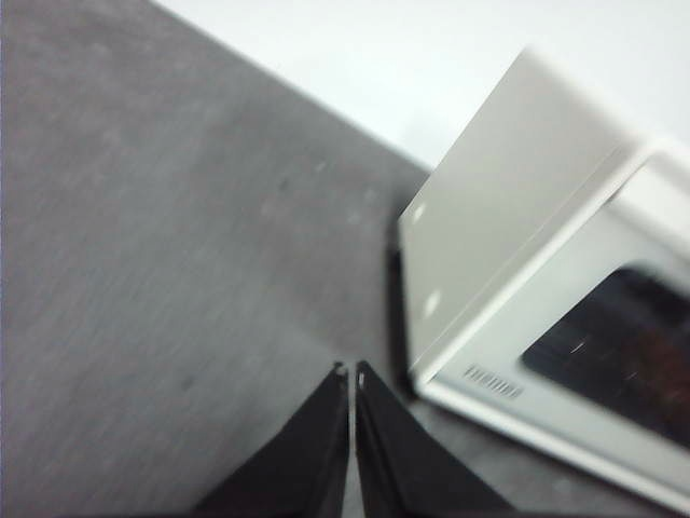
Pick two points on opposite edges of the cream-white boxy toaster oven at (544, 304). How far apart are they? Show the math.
Actual size ≈ 26.2 cm
Opposite edges: (544, 59), (544, 450)
Size in pixels = 450 - 59 = 391 px
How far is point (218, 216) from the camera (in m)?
0.366
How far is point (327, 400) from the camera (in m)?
0.097
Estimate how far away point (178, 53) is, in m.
0.555
